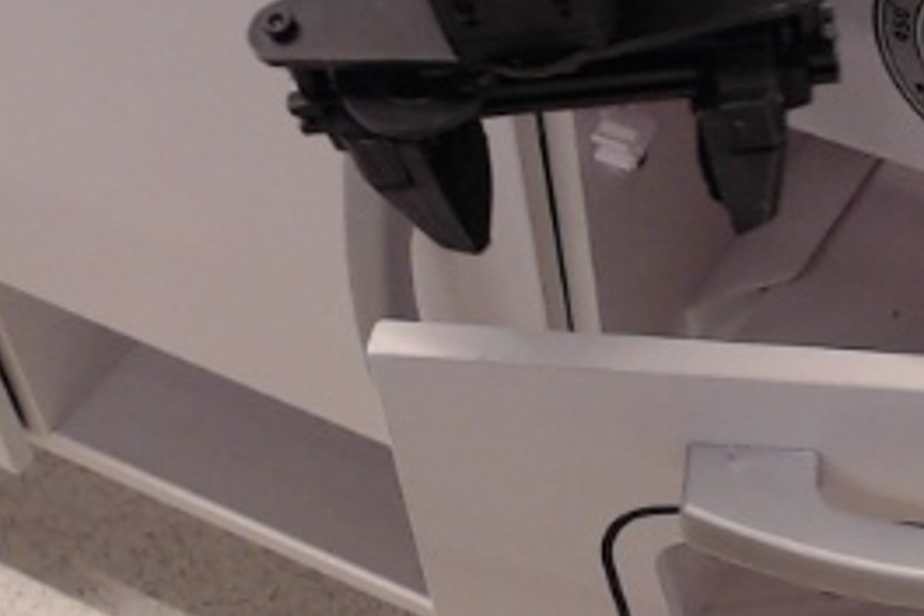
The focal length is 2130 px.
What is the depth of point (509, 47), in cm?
36.6
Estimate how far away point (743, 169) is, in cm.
39.7
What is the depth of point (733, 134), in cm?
38.6
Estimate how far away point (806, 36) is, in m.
0.38
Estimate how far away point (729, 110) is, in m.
0.38
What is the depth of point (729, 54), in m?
0.38
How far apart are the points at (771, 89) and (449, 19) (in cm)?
5.8
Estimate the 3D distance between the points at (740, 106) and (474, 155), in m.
0.07
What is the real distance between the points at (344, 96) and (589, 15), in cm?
5.6
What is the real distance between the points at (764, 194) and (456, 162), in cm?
6.1
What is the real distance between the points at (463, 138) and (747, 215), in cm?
5.9
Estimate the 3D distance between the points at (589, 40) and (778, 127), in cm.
4.1
